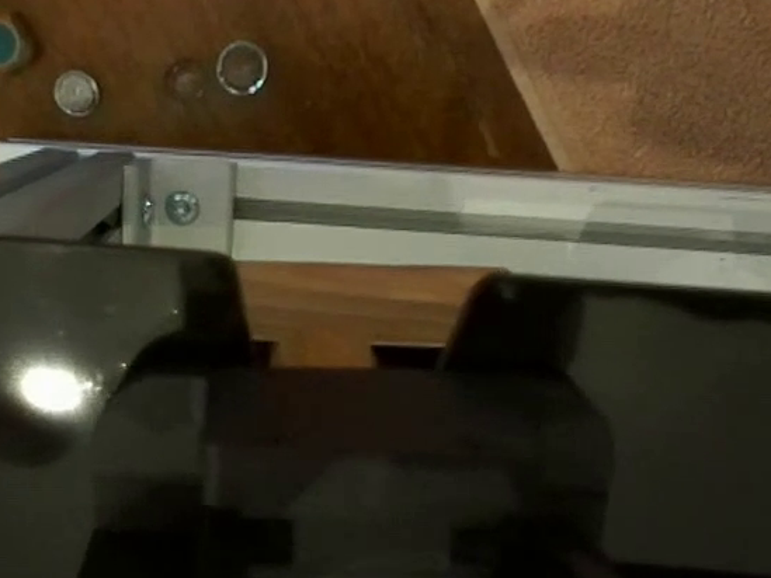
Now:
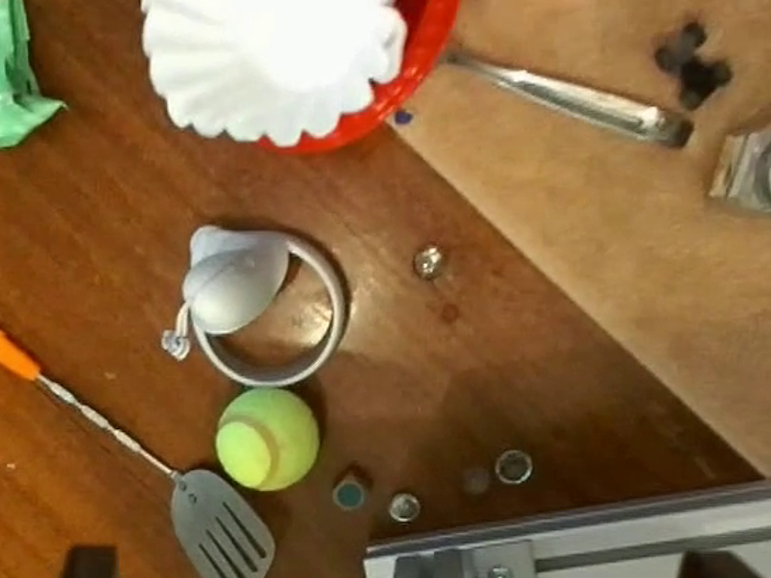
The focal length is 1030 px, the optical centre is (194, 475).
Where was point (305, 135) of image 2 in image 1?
out of view
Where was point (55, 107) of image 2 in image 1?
out of view
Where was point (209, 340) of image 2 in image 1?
out of view
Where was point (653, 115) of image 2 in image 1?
out of view
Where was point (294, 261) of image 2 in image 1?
out of view
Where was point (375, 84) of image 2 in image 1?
out of view
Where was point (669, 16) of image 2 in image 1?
out of view
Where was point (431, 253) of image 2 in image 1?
out of view
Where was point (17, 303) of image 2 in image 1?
out of view
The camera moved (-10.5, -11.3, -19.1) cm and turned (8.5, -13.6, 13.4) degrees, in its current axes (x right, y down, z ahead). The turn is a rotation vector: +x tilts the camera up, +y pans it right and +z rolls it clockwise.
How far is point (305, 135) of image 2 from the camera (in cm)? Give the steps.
In image 1: out of view, so can't triangulate
Estimated depth ≈ 51.5 cm
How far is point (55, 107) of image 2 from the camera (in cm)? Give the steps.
In image 1: out of view, so can't triangulate
Estimated depth ≈ 61.1 cm
